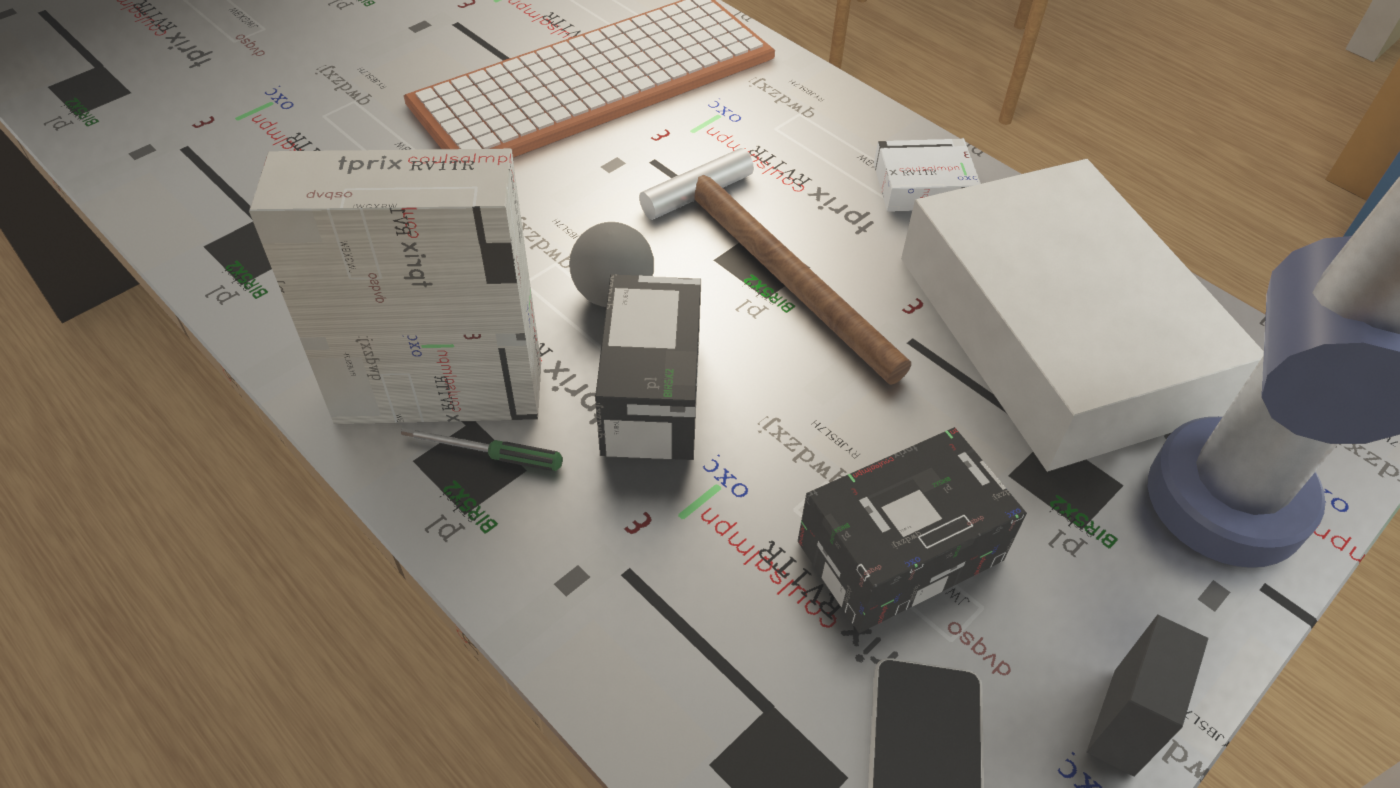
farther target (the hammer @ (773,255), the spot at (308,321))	The hammer @ (773,255)
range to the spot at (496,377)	30.6 in
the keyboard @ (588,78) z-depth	42.0 in
